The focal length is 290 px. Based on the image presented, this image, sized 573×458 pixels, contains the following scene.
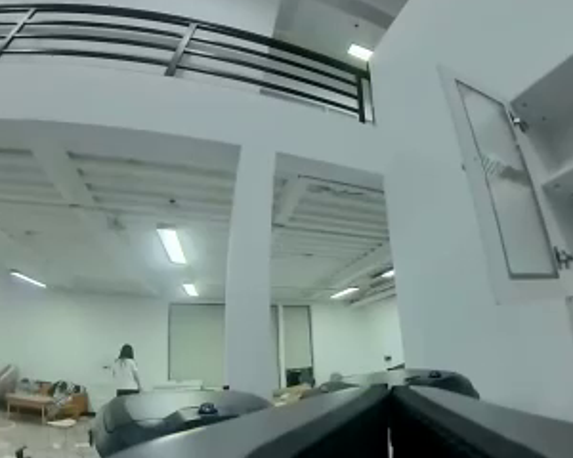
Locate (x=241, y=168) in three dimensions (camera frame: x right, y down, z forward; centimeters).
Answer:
(-26.5, -34.5, 172.9)

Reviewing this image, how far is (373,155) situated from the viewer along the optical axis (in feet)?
6.69

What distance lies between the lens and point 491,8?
1037 mm

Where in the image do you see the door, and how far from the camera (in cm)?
[503, 174], 54.6 cm

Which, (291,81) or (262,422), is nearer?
(262,422)

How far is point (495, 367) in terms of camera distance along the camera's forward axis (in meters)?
0.86

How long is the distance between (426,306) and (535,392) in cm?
72.2

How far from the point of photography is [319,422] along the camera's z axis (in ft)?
0.24

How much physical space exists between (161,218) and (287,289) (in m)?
3.41

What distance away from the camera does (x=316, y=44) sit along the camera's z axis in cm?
371.8

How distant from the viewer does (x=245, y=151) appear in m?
1.78

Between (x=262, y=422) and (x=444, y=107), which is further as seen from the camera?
(x=444, y=107)

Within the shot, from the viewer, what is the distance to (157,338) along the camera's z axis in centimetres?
614.9

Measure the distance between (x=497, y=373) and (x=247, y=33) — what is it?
309.4 centimetres

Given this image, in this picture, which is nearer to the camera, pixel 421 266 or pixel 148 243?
pixel 421 266

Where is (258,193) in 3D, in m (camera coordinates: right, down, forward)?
(-0.159, -0.200, 1.700)

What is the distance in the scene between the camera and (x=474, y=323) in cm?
101.2

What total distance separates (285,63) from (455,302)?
7.853 ft
